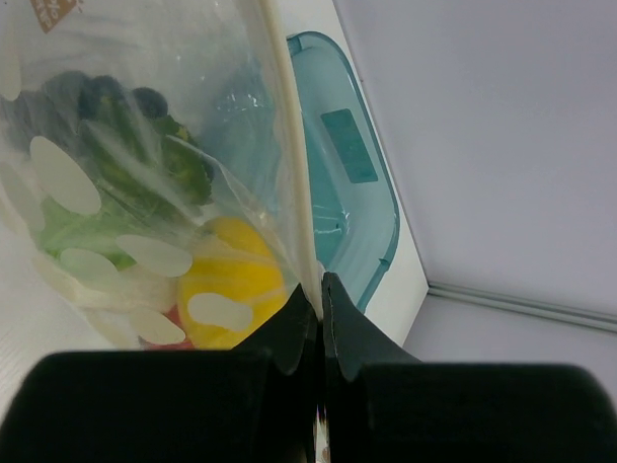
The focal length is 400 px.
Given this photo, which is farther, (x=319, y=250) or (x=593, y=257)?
(x=593, y=257)

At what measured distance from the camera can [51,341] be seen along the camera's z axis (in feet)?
1.122

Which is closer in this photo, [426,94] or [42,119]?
[42,119]

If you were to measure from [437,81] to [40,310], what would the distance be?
59.7 cm

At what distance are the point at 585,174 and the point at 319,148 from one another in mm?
413

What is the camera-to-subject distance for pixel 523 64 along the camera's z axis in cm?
53.2

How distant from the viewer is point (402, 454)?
2.9cm

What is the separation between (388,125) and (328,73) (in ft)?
0.855

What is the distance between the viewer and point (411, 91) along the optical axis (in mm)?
655

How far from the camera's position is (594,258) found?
2.286ft

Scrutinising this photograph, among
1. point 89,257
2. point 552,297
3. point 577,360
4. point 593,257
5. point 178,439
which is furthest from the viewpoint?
point 552,297

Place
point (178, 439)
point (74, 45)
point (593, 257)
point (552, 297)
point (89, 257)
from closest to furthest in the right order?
point (178, 439), point (89, 257), point (74, 45), point (593, 257), point (552, 297)

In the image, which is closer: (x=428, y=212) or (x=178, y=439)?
(x=178, y=439)

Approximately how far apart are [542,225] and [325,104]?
0.463 m

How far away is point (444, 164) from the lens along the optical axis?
2.381 feet

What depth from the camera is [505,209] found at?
725 mm

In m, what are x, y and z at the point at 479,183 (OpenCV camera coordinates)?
(0.313, -0.087, 0.713)

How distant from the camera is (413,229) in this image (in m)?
0.902

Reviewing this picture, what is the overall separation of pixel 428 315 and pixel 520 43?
0.644 metres

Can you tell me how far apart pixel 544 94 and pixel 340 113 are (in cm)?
29.0

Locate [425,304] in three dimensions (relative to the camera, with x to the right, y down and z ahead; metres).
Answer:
(0.294, 0.184, 0.990)

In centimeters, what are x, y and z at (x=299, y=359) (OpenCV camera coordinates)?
(-0.2, 2.4, 7.3)

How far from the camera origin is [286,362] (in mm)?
71
